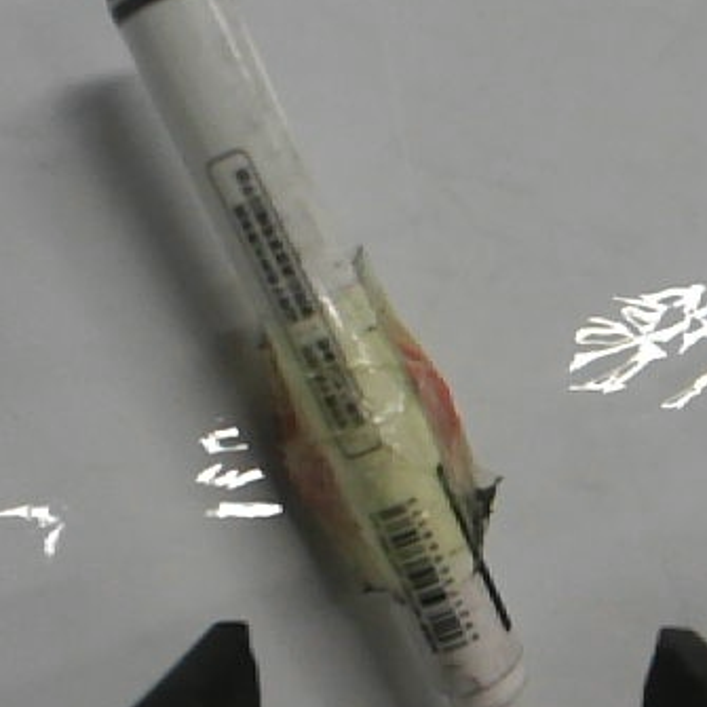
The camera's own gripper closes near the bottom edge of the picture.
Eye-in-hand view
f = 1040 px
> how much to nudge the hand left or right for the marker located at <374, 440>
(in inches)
Estimate: 0.4 inches left.
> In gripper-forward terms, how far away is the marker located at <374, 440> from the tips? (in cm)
4.4 centimetres forward.
